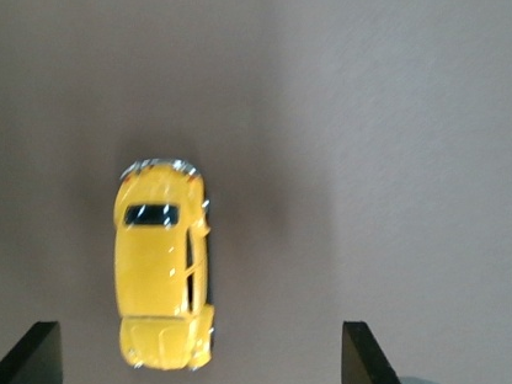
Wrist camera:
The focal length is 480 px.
### Determine whether the gripper is lined up with the yellow beetle car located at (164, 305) to a tolerance of 5 centimetres.
a) Yes
b) No
a

### How far is it, along the gripper's heading, from the fingertips to the yellow beetle car?
a) 5 centimetres
b) 3 centimetres
a

